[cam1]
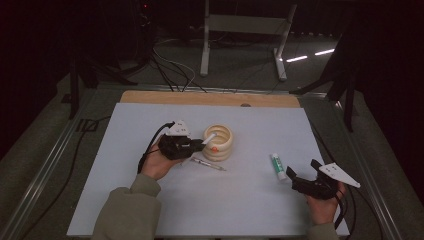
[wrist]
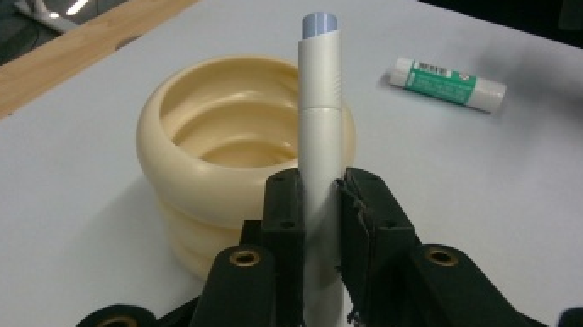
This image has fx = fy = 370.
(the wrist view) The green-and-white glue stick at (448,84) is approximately twenty-four millimetres in width.
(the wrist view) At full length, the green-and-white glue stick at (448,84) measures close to ninety-nine millimetres.
